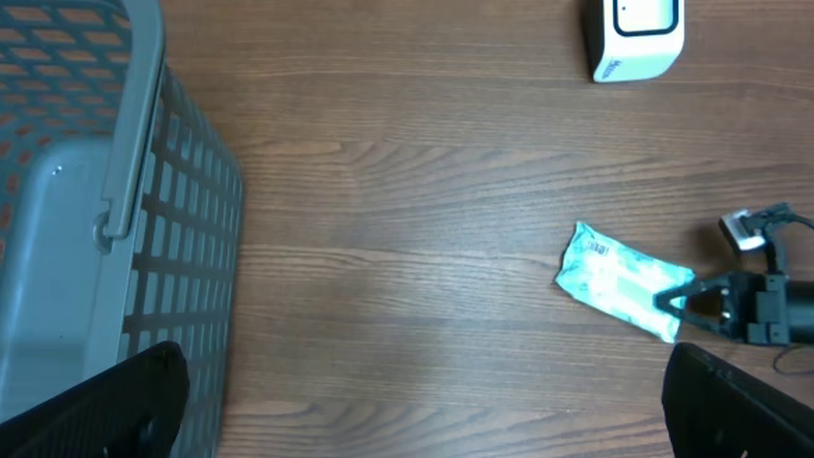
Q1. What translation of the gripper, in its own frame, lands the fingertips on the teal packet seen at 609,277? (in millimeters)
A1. Right by 207 millimeters, then down by 212 millimeters, then forward by 339 millimeters.

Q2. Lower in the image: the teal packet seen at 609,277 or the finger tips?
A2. The finger tips.

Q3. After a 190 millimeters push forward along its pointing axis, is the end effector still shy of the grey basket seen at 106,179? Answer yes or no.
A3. No.

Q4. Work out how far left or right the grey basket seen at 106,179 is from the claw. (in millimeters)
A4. Left by 154 millimeters.

